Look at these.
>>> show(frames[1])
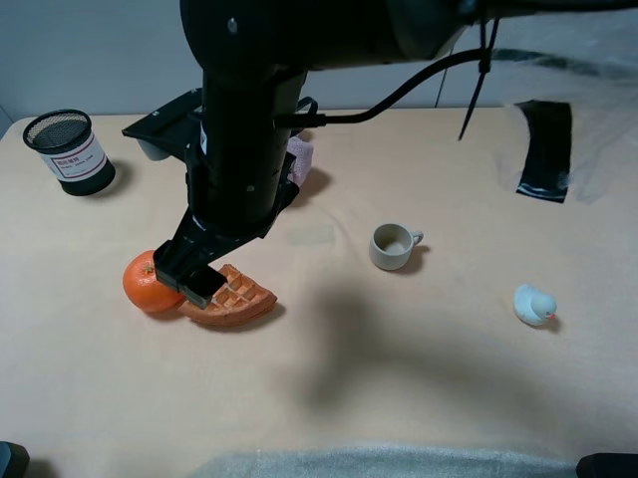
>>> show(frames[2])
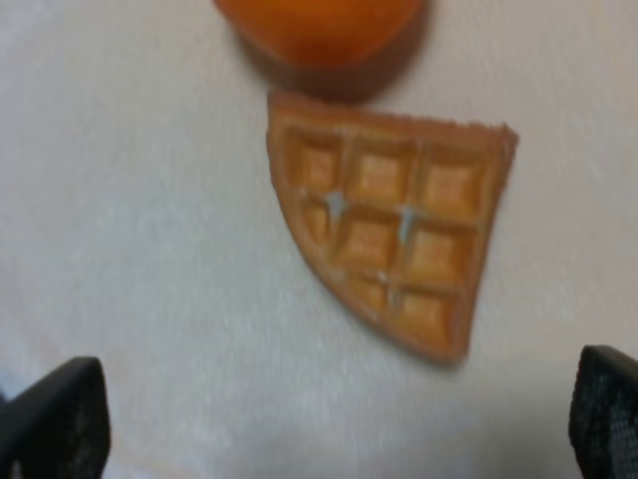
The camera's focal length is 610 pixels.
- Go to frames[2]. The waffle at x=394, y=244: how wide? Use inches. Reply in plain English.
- Around 2.6 inches, I'd say.
